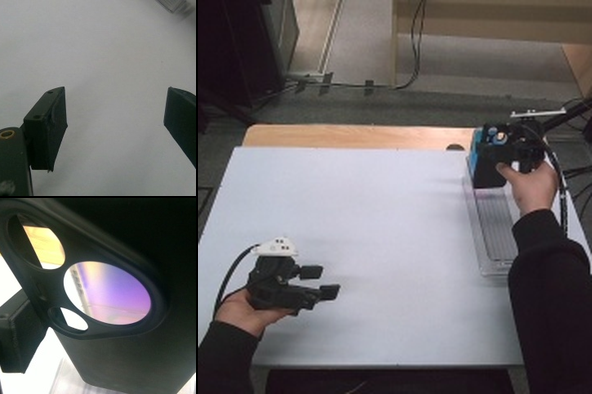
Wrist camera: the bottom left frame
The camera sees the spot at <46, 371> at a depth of 8.2 in.
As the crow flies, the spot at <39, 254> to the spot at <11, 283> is 3.3 in.
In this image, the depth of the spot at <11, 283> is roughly 11.4 in.
